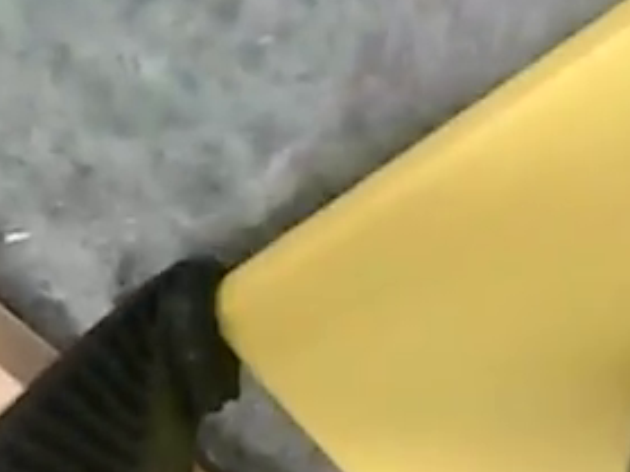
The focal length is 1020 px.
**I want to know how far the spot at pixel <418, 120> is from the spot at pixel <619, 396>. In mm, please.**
39 millimeters

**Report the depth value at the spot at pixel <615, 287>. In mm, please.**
110 millimeters

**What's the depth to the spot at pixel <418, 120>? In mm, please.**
111 millimeters

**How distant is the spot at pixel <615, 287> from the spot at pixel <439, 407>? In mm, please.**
25 millimeters

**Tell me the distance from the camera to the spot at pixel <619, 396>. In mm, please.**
117 millimeters

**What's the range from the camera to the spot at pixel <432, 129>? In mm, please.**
111 millimeters

